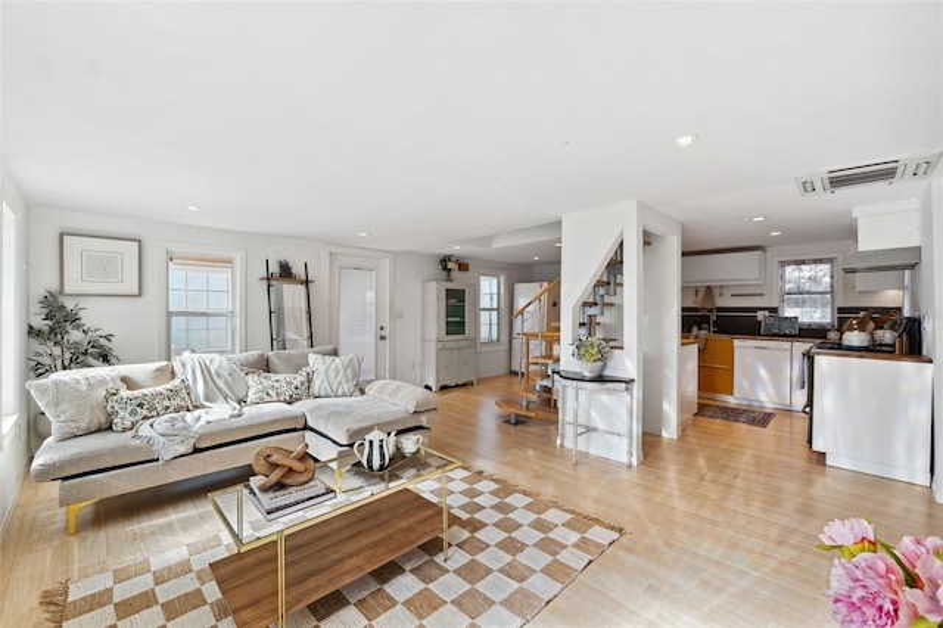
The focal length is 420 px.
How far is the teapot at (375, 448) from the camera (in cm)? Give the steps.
Edge pixels: (375, 428), (375, 472)
True size ≈ 24.1 cm
Apparent size = 472 - 428 = 44 px
Distance = focal length · true size / apparent size = 420 · 24.1 / 44 = 230.0 cm
